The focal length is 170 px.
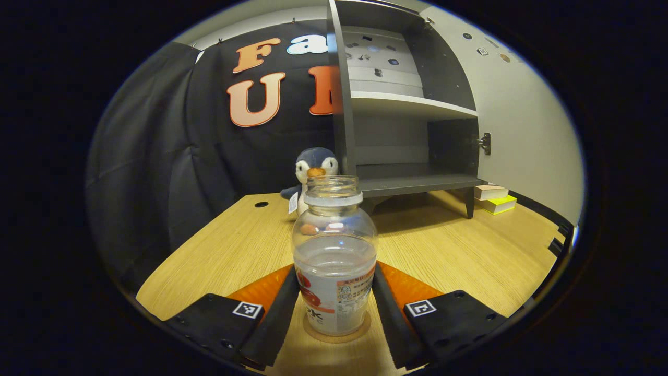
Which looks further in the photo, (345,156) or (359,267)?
(345,156)

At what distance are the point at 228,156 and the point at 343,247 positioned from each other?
0.861 m

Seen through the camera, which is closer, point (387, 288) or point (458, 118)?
point (387, 288)

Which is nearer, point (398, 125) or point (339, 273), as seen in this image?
point (339, 273)

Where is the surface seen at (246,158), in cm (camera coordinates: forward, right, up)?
(73.9, -42.8, 17.7)

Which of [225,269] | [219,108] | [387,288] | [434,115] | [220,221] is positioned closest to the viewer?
[387,288]

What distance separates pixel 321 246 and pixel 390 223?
35.8 cm

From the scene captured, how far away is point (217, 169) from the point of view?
749 millimetres

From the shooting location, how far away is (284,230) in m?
0.436

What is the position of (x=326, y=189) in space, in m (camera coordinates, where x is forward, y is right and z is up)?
(0.110, -0.004, 0.000)

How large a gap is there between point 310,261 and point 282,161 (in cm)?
69.7

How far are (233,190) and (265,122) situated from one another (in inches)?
18.15

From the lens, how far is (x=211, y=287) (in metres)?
0.201

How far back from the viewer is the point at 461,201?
476mm

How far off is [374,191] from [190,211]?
34.25 inches

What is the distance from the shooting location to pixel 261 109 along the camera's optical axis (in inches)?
25.74

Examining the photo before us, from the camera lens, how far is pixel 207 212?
0.720 metres

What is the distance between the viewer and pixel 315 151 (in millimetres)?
366

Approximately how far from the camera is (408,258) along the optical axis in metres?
0.278

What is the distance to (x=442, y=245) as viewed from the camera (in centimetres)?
28.9

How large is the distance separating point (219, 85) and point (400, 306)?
1.106 metres

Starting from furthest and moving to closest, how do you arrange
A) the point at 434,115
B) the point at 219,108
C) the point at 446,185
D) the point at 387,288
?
the point at 219,108
the point at 434,115
the point at 446,185
the point at 387,288

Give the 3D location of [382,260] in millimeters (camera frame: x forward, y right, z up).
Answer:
(287, 98, -155)
